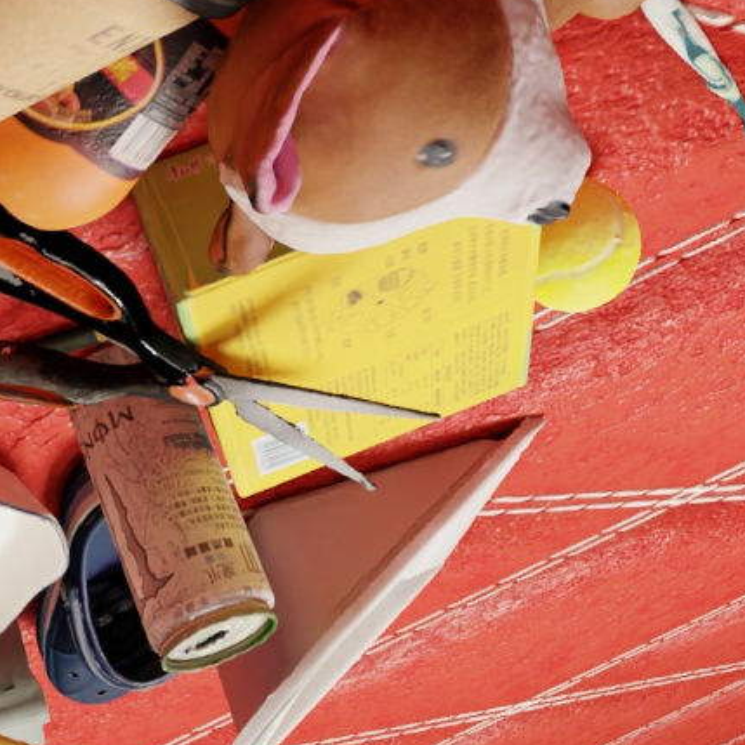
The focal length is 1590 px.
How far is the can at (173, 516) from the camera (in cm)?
72.6
